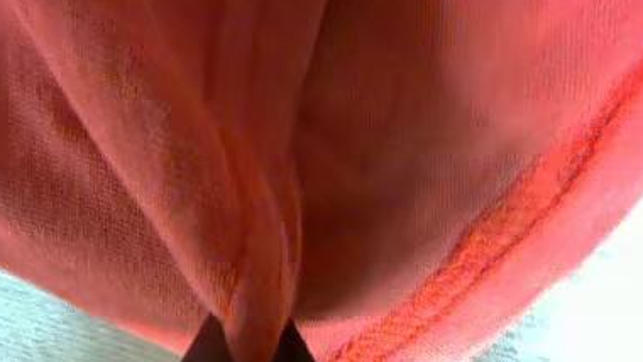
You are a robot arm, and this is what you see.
Need to know the nearer one: the stitched hem near (523, 205) or point (92, 334).
1: the stitched hem near (523, 205) 2: point (92, 334)
1
Could you check which is nearer to the camera, point (180, 356) or point (119, 112)?
1: point (180, 356) 2: point (119, 112)
2
Any idea how far point (200, 242) is from the stitched hem near (523, 205)?
1: 51 millimeters 2: 89 millimeters
1
